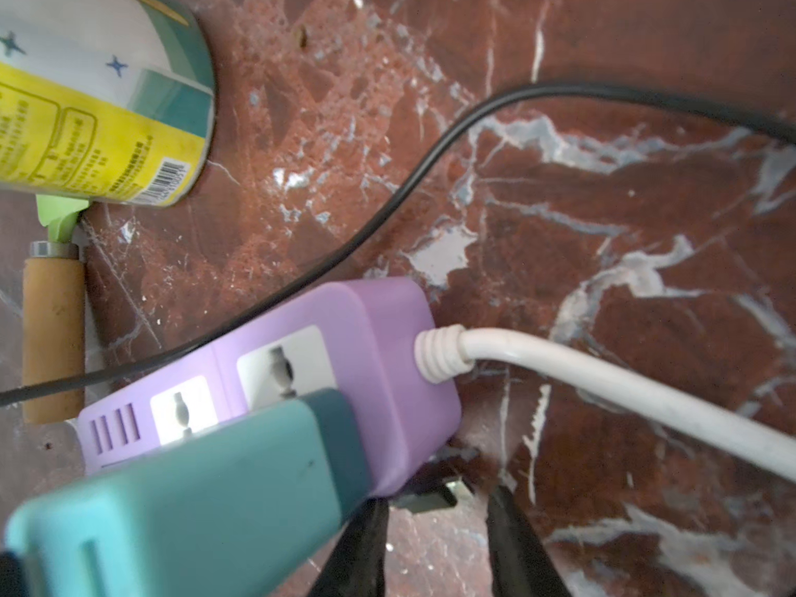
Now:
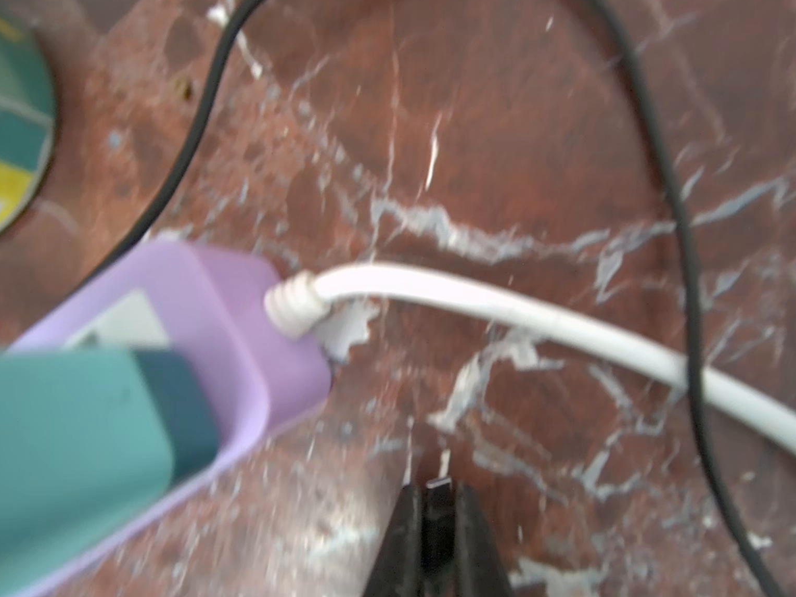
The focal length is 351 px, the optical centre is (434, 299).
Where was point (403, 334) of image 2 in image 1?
[502, 261]
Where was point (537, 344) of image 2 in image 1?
[662, 270]
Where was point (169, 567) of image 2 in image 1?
hidden
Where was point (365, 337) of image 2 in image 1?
[464, 264]
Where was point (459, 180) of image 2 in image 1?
[569, 79]
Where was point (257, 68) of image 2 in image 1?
[359, 0]
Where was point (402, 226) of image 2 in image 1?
[503, 141]
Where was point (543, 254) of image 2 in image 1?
[680, 153]
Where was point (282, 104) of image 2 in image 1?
[382, 32]
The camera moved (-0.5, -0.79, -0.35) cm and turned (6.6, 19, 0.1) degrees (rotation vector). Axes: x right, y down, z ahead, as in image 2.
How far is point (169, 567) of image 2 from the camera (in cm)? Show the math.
In image 1: hidden, so can't triangulate
Depth by eye ≈ 10.7 cm
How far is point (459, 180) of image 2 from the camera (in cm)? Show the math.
In image 1: (569, 79)
Lens distortion: small, but non-square pixels can throw off triangulation
Depth by eye ≈ 10.1 cm
